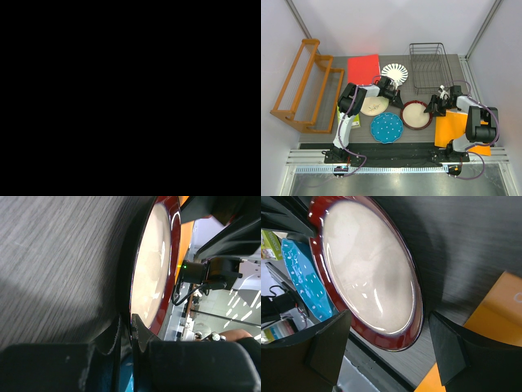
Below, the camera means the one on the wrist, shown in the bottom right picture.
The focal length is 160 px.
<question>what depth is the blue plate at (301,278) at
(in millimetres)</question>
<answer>About 379 millimetres from the camera.</answer>
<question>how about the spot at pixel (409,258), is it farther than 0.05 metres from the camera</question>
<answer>yes</answer>
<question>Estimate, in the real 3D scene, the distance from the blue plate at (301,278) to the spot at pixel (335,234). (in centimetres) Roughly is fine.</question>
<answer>The distance is about 24 centimetres.</answer>
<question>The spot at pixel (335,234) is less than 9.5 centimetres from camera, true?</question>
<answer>no</answer>
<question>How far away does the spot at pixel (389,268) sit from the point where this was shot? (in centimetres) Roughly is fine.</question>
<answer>It's roughly 16 centimetres from the lens.</answer>
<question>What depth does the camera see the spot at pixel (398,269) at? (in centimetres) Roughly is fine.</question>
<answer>It's roughly 15 centimetres from the lens.</answer>
